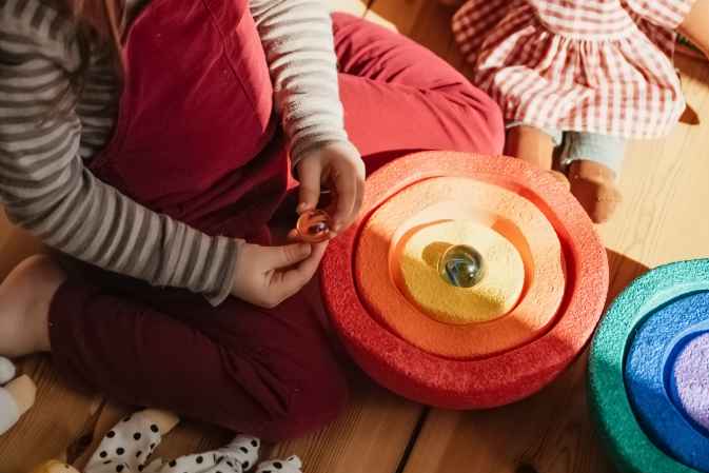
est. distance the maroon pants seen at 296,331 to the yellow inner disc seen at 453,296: 0.16 m
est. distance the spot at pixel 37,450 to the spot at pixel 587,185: 0.62 m
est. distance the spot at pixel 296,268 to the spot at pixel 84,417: 0.26 m
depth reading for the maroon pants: 1.39 m
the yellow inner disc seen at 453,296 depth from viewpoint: 1.37 m
